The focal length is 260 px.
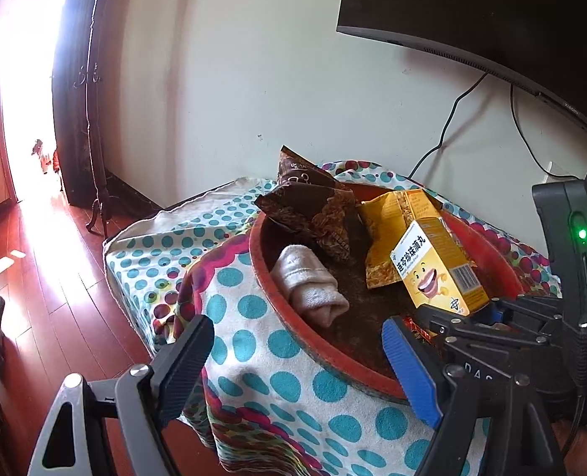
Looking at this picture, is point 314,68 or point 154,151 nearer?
point 314,68

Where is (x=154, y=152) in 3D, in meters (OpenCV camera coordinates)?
(-0.705, -0.438, 1.126)

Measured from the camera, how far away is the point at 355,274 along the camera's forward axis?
0.257 metres

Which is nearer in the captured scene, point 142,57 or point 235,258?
point 235,258

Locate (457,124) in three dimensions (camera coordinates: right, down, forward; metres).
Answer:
(0.345, -0.244, 0.426)

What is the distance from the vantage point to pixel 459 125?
0.424 metres

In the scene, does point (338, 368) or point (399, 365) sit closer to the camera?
point (399, 365)

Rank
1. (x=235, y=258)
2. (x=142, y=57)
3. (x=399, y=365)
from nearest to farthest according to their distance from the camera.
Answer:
(x=399, y=365), (x=235, y=258), (x=142, y=57)

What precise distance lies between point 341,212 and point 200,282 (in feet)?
0.490

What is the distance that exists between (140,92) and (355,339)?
146.2 centimetres

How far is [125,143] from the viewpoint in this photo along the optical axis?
1.304m

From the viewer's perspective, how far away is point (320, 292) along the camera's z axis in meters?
0.180

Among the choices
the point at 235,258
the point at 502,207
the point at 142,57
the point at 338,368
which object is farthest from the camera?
the point at 142,57

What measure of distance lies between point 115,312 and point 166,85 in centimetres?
97.1

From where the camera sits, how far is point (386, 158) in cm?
55.5

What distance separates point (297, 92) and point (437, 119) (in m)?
0.360

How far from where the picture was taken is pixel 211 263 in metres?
0.241

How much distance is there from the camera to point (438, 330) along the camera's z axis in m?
0.151

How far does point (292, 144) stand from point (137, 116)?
1043 millimetres

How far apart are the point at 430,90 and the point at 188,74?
2.775 feet

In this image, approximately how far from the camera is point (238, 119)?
2.463 ft

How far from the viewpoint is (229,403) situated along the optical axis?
0.201m

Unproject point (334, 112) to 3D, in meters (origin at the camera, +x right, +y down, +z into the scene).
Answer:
(0.099, -0.311, 0.577)
